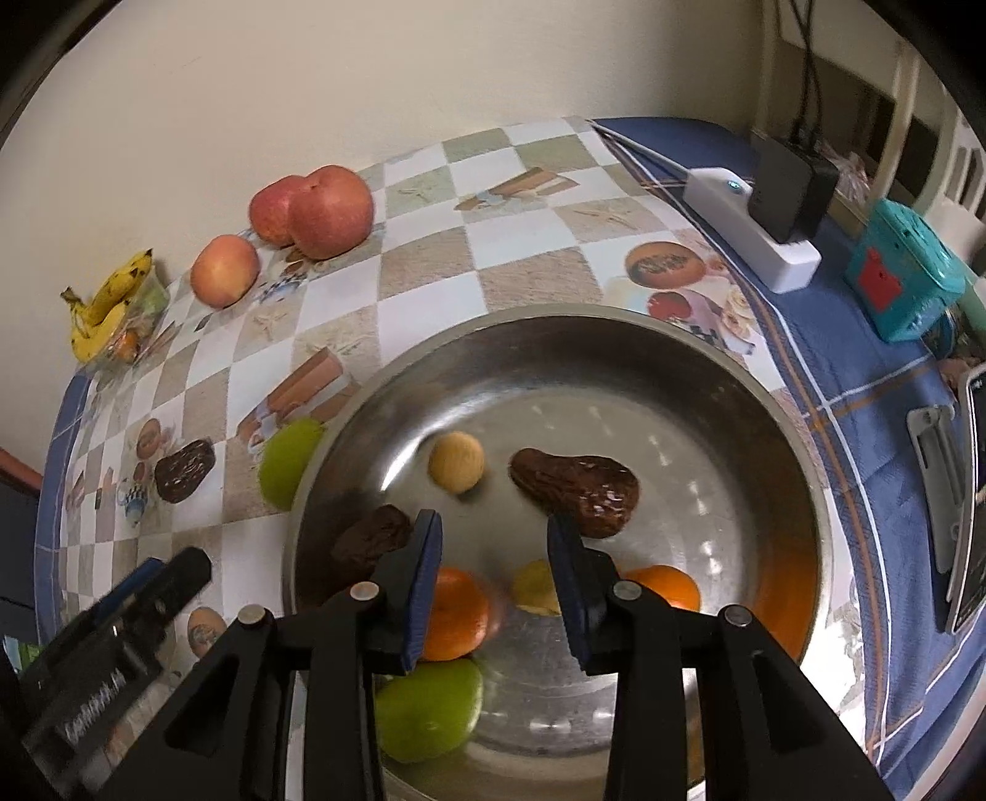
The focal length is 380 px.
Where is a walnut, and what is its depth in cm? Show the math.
Pixel: (456, 461)
Opposite edges: (439, 487), (474, 437)
Apparent size = sqrt((474 - 439)^2 + (487 - 437)^2) = 61 px
Physical size ≈ 2.8 cm
Depth = focal length * physical size / apparent size = 380 * 2.8 / 61 = 17.4 cm
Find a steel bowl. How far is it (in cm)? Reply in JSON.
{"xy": [709, 395], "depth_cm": 15.1}
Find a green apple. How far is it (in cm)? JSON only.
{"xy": [429, 709], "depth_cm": 10.7}
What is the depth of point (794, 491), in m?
0.119
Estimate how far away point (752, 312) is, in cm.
17.4
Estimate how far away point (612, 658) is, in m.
0.065
